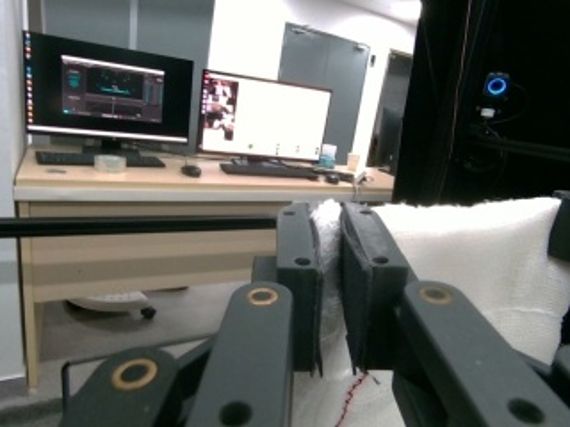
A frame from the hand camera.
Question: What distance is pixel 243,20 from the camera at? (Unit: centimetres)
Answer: 423.4 cm from the camera.

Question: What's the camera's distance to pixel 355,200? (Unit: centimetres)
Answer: It's about 174.3 cm away.

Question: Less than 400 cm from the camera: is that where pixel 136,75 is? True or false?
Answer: True

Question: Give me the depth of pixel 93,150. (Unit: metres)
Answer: I'd estimate 1.594 m.

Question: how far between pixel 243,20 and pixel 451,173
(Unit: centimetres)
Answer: I'd say 356.3 cm.

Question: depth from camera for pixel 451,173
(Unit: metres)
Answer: Its depth is about 1.476 m.

